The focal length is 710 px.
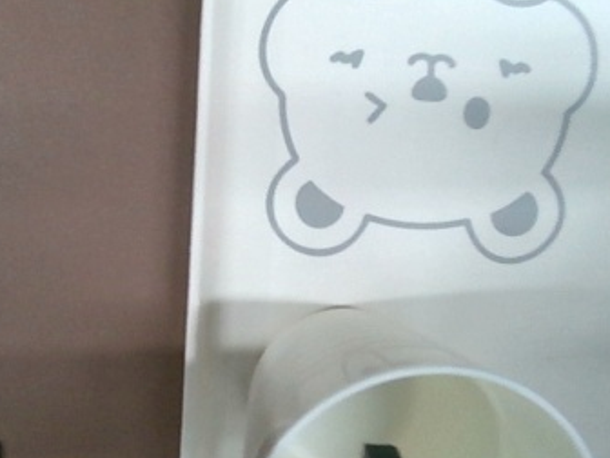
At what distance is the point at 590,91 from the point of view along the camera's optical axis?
0.226 m

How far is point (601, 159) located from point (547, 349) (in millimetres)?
63

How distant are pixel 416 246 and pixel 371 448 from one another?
3.44 inches

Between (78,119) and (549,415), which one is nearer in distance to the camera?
(549,415)

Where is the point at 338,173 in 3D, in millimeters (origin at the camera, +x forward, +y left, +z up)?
(217, -10, 17)

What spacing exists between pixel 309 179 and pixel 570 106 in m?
0.084

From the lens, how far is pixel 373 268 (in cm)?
22.3

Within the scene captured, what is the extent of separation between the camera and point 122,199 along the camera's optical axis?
0.689 ft

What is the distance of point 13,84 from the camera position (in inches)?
7.87

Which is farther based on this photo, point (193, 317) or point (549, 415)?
point (193, 317)

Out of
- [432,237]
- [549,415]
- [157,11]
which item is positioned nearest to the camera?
[549,415]

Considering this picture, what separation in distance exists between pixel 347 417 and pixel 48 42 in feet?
0.481

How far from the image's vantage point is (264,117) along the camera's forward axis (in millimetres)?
210

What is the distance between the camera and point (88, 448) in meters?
0.219

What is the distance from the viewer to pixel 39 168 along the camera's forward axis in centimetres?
20.4

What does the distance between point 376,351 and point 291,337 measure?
0.149 ft

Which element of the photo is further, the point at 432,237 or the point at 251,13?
the point at 432,237

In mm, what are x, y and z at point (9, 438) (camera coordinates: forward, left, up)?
(215, 94, -67)

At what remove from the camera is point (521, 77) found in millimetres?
222

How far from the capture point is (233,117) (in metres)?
0.208

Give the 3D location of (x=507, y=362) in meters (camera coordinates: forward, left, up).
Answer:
(0.235, -0.064, -0.043)

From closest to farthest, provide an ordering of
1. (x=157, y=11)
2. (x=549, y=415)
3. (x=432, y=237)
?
(x=549, y=415) → (x=157, y=11) → (x=432, y=237)

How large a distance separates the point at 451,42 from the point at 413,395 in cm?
10.8
